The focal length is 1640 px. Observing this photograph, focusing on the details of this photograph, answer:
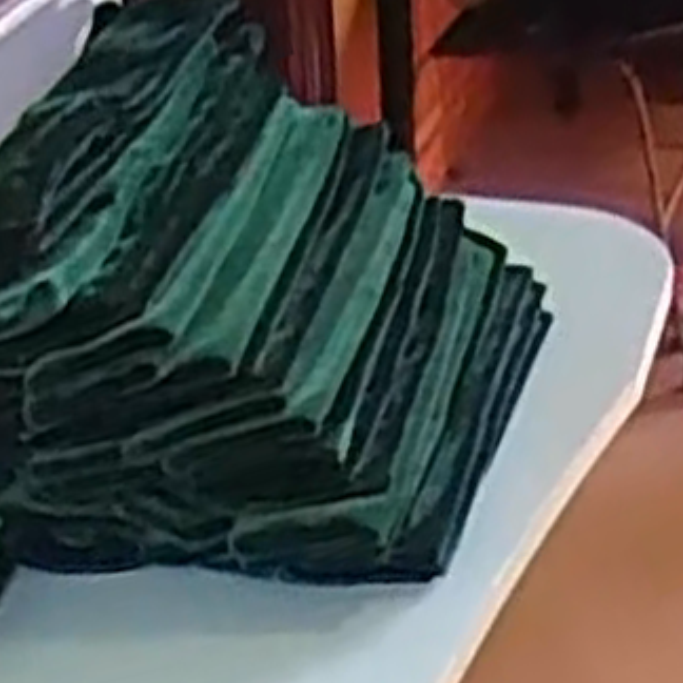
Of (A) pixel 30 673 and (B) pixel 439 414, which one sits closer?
(A) pixel 30 673

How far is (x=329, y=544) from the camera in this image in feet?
1.603

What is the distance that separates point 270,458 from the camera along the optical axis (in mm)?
480

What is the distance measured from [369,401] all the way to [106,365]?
0.087m

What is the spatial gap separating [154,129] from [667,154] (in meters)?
1.502

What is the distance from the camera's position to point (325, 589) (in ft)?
1.644

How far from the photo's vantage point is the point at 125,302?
473 mm

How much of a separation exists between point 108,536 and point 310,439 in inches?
3.12

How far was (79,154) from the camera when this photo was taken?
1.654ft

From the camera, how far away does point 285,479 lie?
48.5cm

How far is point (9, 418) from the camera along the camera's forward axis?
499mm

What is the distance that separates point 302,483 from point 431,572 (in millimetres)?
49

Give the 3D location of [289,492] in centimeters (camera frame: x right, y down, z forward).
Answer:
(-1.5, 4.5, 48.9)

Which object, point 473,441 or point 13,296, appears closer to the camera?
point 13,296

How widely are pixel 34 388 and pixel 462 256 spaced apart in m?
0.188

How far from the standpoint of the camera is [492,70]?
6.332 feet

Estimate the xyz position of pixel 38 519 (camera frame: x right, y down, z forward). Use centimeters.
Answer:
(-9.5, 5.6, 51.1)

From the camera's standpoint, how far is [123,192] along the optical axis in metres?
0.517

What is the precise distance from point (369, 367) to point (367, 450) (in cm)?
3.3

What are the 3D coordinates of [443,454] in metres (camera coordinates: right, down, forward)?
(0.032, 0.036, 0.526)
